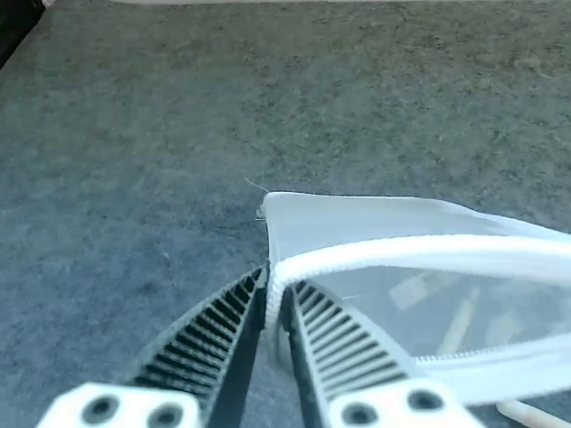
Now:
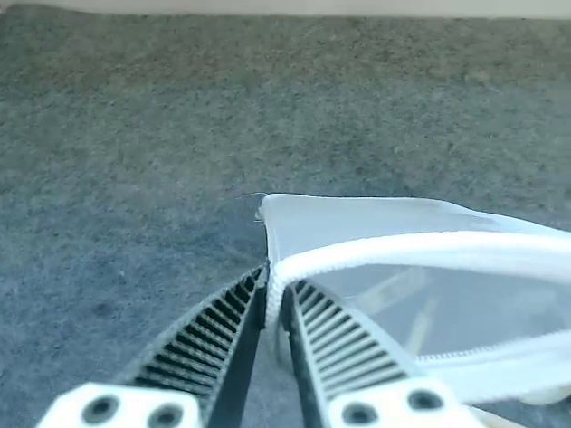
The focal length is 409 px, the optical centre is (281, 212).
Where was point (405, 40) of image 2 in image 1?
[451, 24]
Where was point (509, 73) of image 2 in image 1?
[562, 59]
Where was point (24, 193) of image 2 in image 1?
[75, 177]
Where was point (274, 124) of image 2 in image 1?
[316, 111]
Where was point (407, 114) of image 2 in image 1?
[452, 101]
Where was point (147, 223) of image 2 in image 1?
[190, 207]
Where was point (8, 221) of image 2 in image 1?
[60, 203]
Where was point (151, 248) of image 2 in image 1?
[195, 231]
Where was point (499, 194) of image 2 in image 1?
[549, 183]
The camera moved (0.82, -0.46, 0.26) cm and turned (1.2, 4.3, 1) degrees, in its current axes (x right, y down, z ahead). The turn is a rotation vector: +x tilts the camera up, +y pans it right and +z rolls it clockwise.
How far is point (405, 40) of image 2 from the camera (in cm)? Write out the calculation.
Same point in image 1: (451, 24)
Lens distortion: small
Without the rotation = (451, 24) rotated by (-1.2, -4.3, -1) degrees = (412, 37)
Shift in x = 412 - 405 = 7 px, too small to triangulate
Depth ≈ 46.0 cm
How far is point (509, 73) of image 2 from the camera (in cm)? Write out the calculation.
Same point in image 1: (562, 59)
Lens distortion: small
Without the rotation = (562, 59) rotated by (-1.2, -4.3, -1) degrees = (515, 71)
Shift in x = 515 - 509 = 6 px, too small to triangulate
Depth ≈ 42.2 cm
